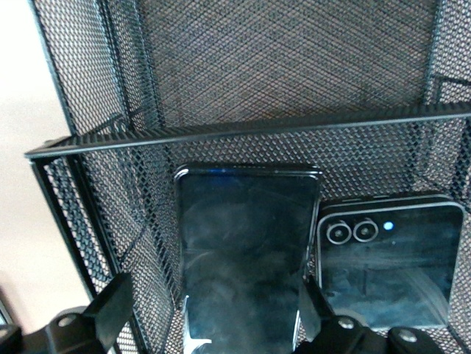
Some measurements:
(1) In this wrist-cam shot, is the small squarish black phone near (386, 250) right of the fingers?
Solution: yes
